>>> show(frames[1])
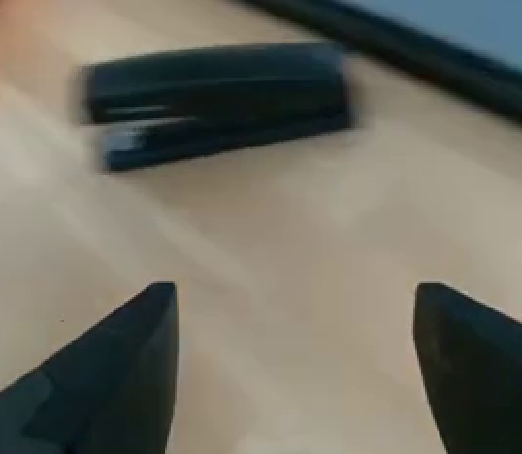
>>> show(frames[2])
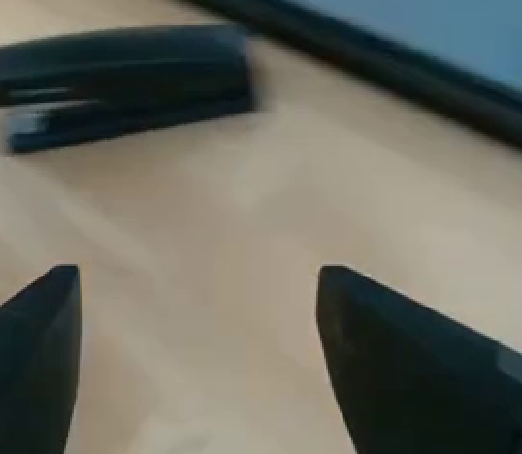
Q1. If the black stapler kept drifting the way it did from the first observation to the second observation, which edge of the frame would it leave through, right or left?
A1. Left

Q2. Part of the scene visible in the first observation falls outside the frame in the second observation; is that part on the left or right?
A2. Left

